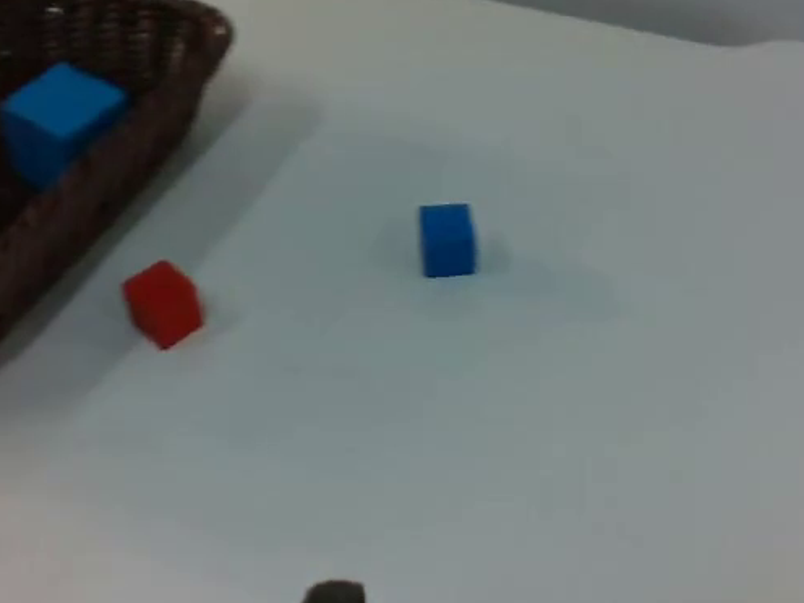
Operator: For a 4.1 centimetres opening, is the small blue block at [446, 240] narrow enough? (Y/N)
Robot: Y
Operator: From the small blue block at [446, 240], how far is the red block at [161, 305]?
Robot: Roughly 15.4 centimetres
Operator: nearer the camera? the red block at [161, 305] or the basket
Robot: The red block
